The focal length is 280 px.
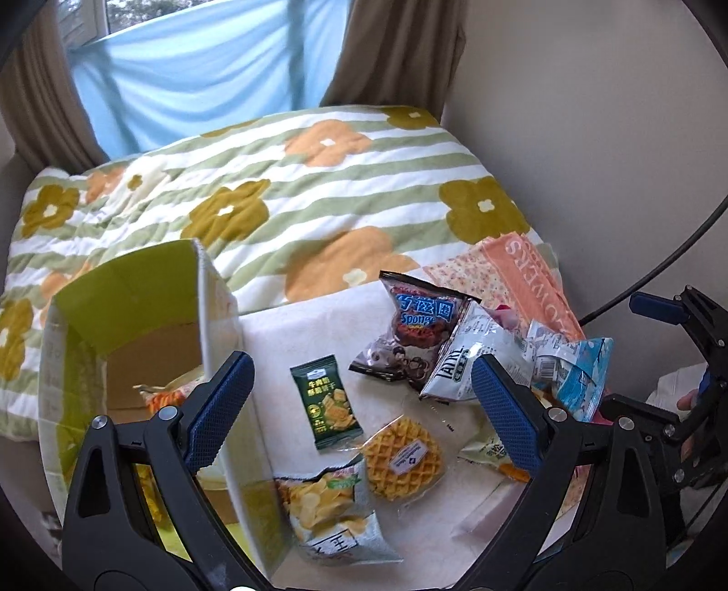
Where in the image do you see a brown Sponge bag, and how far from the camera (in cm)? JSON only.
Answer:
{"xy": [419, 328], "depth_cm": 26.0}

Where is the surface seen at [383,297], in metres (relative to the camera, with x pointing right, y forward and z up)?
(0.026, 0.358, -0.023)

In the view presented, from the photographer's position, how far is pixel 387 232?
655 millimetres

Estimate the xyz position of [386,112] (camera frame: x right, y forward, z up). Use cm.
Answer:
(9.6, 100.6, 68.3)

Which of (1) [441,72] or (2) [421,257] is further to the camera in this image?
(1) [441,72]

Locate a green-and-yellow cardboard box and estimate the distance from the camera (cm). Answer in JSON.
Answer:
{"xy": [137, 291], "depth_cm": 24.6}

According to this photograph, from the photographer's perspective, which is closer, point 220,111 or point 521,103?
point 521,103

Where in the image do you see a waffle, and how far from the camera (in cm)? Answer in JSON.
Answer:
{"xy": [403, 457], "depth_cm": 22.9}

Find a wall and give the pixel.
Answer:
(592, 137)

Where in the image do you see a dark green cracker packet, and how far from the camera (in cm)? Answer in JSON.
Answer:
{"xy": [328, 403], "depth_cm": 27.2}

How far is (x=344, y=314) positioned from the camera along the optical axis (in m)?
0.340

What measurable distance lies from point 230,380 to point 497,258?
417mm

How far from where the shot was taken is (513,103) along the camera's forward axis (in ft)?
2.459

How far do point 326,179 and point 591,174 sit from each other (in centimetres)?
78.3

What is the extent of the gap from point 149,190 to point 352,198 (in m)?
0.683

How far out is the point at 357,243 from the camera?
2.063 feet

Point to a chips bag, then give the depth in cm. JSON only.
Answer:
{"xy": [332, 509], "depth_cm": 16.7}

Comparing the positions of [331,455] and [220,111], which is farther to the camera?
[220,111]

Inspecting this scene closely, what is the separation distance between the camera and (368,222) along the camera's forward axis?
2.197 ft

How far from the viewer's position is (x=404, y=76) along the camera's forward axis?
1028 mm

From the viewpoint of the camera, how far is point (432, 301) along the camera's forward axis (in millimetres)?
279

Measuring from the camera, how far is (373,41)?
83.0 centimetres

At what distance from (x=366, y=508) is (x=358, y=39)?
1281 millimetres
